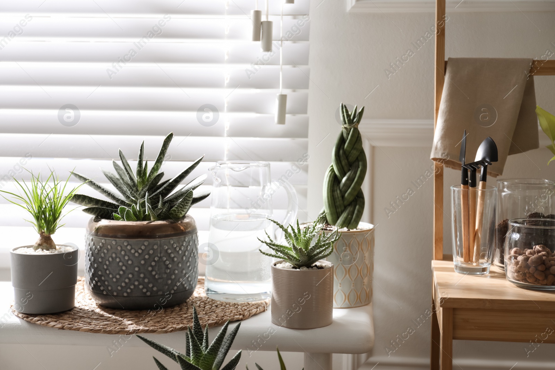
How long would a straight line from the small gray pot at [141, 262] to the glass jar holding tools at [474, 232] be? Give it in centimetres. Use a full sentence.
The direct distance between the small gray pot at [141, 262] and the glass jar holding tools at [474, 232] works out to 48.3 centimeters.
How long is the glass jar holding tools please? Give it in centimetres. Use a full sentence.
The length of the glass jar holding tools is about 12.5 centimeters.
Width across the beige hanging cloth, please. Give it in centimetres. Use a full sentence.
The physical width of the beige hanging cloth comes out to 17.1 centimeters.
Guess the length of the glass pitcher with water. Give it in centimetres. Use a full sentence.
Physically, the glass pitcher with water is about 21.6 centimeters in length.
Tell me if the small gray pot at [141, 262] would slide into a 30 centimeters opening without touching the sides.
Yes
Tell me how wide the glass jar holding tools is. Give it in centimetres. Use a full sentence.
The width across the glass jar holding tools works out to 6.0 centimeters.
I'm wondering whether the glass pitcher with water is less wide than 9 centimeters.
No
